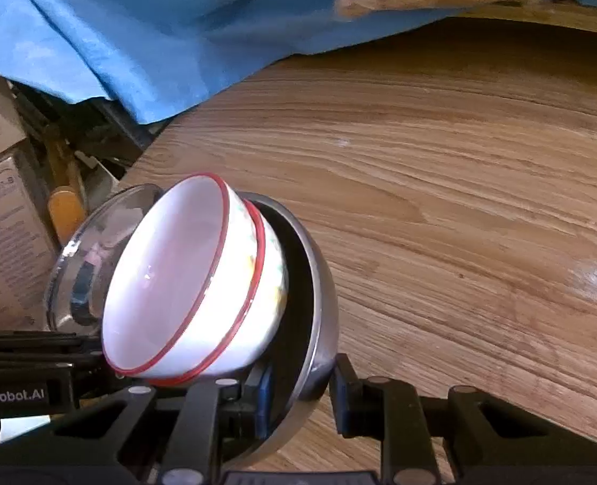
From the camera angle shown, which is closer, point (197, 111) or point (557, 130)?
point (557, 130)

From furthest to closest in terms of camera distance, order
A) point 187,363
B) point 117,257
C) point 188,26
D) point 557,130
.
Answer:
point 188,26 > point 117,257 > point 557,130 > point 187,363

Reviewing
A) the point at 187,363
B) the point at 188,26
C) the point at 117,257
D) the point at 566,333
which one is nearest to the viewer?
the point at 187,363

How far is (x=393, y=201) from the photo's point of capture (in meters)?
0.253

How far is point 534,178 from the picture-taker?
21.3 cm

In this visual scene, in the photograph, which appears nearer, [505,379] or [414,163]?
[505,379]

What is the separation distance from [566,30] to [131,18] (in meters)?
0.473

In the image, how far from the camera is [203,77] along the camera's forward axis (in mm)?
465

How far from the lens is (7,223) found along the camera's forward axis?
1.453 feet

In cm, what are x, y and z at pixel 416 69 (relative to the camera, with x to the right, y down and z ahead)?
(10.7, -16.0, 32.7)

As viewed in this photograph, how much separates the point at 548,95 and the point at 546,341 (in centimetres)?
19.5

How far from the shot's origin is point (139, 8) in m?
0.384

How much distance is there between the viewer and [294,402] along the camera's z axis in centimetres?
10.4

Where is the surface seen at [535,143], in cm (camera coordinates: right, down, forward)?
(16.0, -6.9, 22.7)

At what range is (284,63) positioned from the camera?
0.439 meters

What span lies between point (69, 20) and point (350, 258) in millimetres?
397

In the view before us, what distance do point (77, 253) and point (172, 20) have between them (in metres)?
0.297

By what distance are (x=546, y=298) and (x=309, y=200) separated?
0.573 feet

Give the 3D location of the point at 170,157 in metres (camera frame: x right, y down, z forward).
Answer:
(-0.145, -0.097, 0.428)

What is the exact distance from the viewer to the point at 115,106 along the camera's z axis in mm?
443

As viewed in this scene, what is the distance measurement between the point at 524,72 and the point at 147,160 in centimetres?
41.6

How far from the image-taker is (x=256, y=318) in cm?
11.1

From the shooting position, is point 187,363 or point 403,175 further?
point 403,175
